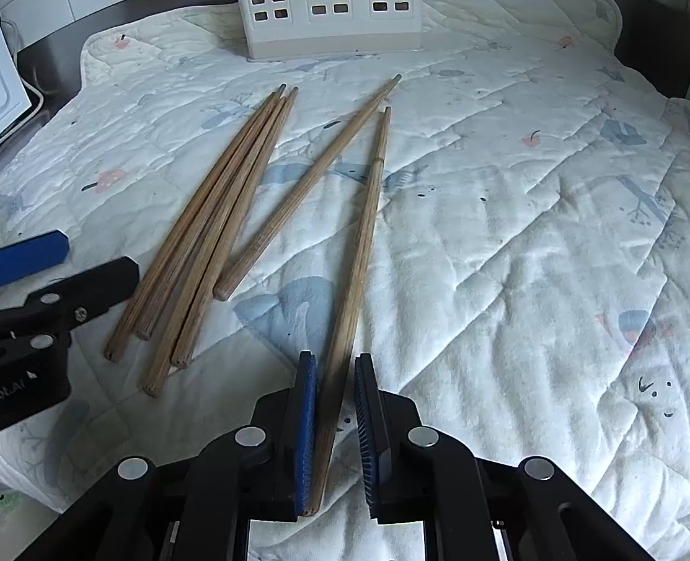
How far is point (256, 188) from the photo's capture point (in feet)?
0.666

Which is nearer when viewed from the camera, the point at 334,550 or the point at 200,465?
the point at 200,465

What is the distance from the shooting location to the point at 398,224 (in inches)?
6.91

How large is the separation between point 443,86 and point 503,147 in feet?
0.334

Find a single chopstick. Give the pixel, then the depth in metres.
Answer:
(307,182), 0.198 metres

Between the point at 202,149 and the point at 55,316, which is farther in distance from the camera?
the point at 202,149

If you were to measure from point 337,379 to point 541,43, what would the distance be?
1.596 feet

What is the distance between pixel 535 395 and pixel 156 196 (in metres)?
0.222

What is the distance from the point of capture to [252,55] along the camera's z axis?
14.16 inches

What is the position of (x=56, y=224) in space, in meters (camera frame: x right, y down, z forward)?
(-0.197, -0.037, 0.205)

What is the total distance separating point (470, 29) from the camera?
387 millimetres

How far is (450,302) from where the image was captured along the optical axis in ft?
0.476

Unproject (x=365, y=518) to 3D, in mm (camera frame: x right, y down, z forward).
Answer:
(7, 71, 98)

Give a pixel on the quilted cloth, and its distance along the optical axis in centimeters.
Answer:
(549, 232), 16.4 centimeters

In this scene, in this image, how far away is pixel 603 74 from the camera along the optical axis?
31.4 cm

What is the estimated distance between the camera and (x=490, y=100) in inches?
10.23

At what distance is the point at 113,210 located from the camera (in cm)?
20.5

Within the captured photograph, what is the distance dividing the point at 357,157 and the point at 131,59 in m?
0.453
